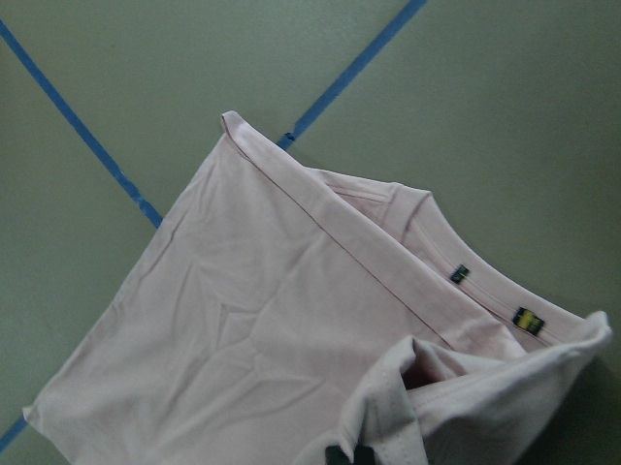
- Guess how far pixel [18, 173] is from the lens. Reply in plain English.
- Estimated at 0.421 m.
- How far off is pixel [9, 360] from whoever took this picture? Reply in plain English.
- I'd say 0.406 m.
- how far away is pixel [9, 360] from pixel [179, 189]
Reply in plain English.
- I get 0.228 m.
- Looking at this photo, what's the depth of pixel [179, 189]? Reply in plain English.
- Close to 0.370 m.
- i need the depth for pixel [92, 345]
Reply in plain English.
- Depth: 0.382 m.
- In this picture, how far from the camera is pixel [117, 293]? Reply in plain English.
- Estimated at 0.379 m.
- Does pixel [295, 268] sit beyond the 0.8 m mark from the camera?
- No.
- distance camera pixel [218, 413]
Reply in plain English.
- It's roughly 0.343 m from the lens.
